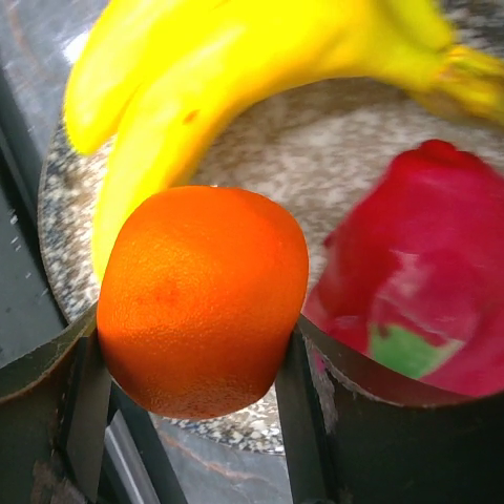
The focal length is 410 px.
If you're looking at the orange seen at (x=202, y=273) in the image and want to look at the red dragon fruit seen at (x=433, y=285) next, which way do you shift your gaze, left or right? right
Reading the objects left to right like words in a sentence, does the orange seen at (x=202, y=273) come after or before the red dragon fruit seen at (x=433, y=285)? before
